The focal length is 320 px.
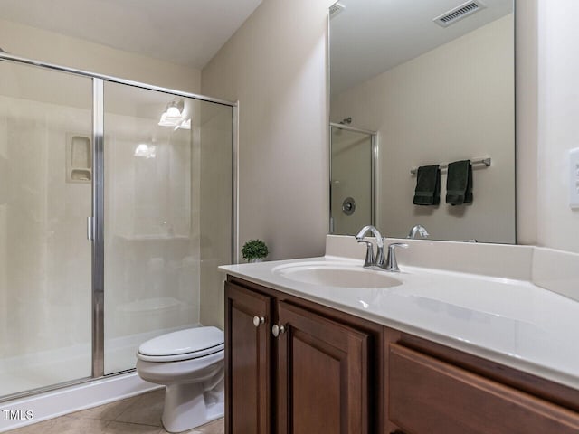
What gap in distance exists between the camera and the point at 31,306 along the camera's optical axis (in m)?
2.20

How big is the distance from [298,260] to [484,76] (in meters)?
0.93

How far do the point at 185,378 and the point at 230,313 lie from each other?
626 mm

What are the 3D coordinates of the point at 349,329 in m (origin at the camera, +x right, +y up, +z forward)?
(0.13, -0.24, 0.66)

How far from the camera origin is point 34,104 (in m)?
2.16

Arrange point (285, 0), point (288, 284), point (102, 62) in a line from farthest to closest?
1. point (102, 62)
2. point (285, 0)
3. point (288, 284)

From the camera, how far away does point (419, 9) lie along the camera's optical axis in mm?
1195

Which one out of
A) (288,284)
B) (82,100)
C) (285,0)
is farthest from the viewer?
(82,100)

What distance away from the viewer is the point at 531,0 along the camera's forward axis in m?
0.87

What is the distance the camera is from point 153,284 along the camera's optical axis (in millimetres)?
2498

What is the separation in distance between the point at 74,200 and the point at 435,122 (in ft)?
7.72

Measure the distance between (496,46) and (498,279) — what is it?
0.69 meters

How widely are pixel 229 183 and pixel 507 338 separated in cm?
213

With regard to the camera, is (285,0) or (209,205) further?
(209,205)

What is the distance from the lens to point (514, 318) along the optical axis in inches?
21.7

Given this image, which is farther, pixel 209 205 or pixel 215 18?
pixel 209 205

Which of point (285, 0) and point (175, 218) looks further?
point (175, 218)

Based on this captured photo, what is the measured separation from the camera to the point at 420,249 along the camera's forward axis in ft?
3.67

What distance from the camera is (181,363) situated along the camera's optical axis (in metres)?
1.52

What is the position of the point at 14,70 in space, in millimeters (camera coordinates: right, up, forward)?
(-1742, 933, 2016)

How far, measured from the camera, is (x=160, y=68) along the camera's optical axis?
2.75 m

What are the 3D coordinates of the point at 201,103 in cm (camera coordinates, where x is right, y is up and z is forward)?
(-67, 86, 241)

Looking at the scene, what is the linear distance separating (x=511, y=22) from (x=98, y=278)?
2422 mm
